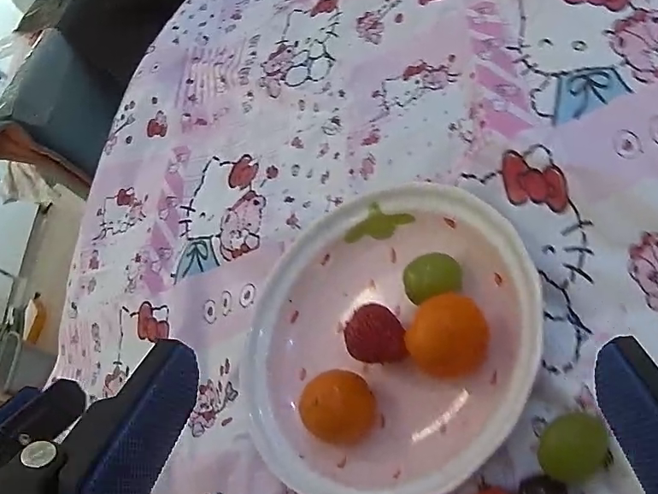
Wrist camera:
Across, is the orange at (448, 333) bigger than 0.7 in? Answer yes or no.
Yes

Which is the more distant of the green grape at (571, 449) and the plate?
The plate

